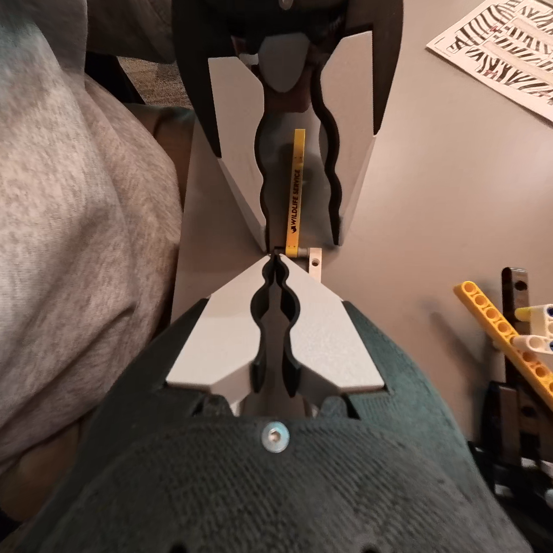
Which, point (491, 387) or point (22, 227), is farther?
point (491, 387)

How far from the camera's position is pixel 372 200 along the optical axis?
168mm

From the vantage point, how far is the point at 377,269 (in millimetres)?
155

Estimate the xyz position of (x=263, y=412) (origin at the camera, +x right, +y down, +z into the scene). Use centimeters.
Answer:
(-0.8, 8.1, 13.9)

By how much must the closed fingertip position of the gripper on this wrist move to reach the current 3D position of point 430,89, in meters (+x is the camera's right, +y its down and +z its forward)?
(0.124, -0.137, 0.035)

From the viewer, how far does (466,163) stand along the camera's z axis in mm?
169

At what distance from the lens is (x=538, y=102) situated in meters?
0.175

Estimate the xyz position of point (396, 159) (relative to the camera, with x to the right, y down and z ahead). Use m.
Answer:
(0.091, -0.088, 0.175)

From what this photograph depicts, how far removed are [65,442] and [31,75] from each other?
219 millimetres

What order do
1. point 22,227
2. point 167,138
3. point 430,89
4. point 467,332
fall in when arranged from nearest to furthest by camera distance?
point 22,227 < point 467,332 < point 430,89 < point 167,138

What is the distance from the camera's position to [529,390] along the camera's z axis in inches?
4.60

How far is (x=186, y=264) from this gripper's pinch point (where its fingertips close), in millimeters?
67

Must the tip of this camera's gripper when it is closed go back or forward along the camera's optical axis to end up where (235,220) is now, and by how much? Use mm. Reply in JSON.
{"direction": "forward", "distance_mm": 21}

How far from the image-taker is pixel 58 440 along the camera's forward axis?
159 mm

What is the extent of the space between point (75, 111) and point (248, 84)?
9.2 centimetres

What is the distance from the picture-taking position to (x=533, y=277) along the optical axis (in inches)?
5.70

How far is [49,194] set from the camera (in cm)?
9.9

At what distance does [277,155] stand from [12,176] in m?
0.152

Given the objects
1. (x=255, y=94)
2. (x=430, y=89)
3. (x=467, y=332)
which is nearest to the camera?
(x=255, y=94)

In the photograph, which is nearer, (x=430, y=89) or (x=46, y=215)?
(x=46, y=215)

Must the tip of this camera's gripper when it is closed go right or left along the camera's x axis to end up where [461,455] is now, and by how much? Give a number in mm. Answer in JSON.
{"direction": "right", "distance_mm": 40}

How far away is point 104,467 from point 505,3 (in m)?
0.397

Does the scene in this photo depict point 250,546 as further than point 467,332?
No

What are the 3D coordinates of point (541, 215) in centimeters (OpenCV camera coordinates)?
(17.6, -4.1, 15.4)

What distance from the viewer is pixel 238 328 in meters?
0.081

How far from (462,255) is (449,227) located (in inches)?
0.82

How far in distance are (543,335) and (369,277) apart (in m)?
0.082
